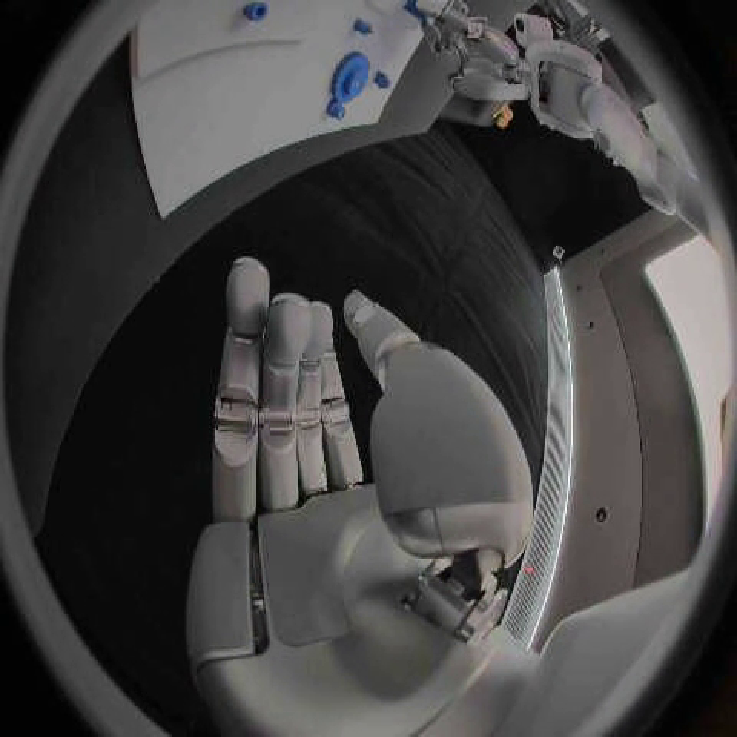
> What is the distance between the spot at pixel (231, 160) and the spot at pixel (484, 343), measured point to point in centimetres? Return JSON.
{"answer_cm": 122.4}
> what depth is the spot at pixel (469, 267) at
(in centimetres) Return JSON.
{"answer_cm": 112.8}
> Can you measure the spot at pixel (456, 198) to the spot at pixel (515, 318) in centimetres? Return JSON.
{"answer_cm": 85.7}
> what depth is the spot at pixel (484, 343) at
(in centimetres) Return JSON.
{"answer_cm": 105.0}
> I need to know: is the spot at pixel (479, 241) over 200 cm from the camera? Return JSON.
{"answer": false}
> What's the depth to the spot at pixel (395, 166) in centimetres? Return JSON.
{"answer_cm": 104.9}
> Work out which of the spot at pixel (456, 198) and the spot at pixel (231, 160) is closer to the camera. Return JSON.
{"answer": "spot at pixel (231, 160)"}
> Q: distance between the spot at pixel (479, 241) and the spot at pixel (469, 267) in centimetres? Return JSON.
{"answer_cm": 36.3}
